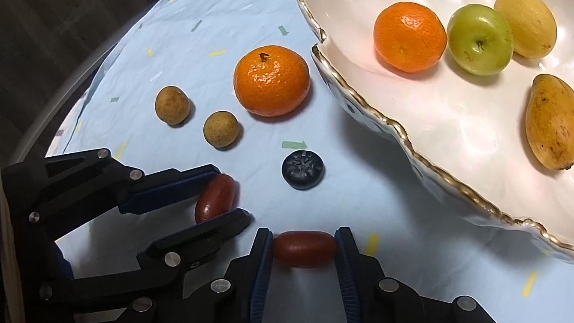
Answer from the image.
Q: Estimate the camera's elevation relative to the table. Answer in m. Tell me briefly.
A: The camera is at 0.13 m.
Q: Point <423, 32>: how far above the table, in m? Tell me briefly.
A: It's 0.04 m up.
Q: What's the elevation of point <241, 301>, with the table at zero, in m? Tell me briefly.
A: Its height is 0.05 m.
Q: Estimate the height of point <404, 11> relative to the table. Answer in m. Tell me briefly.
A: It's 0.05 m up.
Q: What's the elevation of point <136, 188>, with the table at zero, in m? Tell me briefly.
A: Its height is 0.04 m.
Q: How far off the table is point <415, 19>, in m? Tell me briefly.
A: It's 0.05 m up.
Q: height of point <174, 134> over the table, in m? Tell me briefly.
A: Its height is 0.00 m.
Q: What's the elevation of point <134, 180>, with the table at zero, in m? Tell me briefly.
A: It's 0.04 m up.
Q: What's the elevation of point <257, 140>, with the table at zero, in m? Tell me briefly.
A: It's 0.00 m up.
